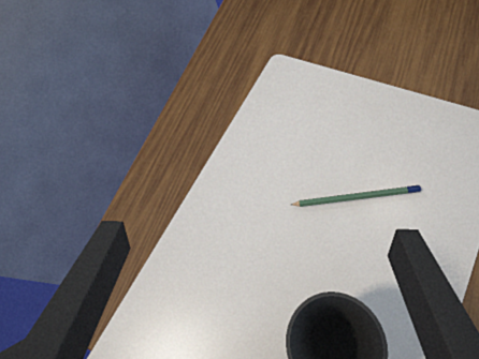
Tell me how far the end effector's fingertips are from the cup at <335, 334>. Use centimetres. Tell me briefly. About 28.4 cm straight-line.
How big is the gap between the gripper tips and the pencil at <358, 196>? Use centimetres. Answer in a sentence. I'd put it at 30.4 cm.
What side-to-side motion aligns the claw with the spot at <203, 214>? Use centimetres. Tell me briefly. 7.0 cm left.
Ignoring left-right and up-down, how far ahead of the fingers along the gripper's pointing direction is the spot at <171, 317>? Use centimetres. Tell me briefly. Looks like 14.2 cm.
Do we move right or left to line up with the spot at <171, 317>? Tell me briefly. From what I can see, left.
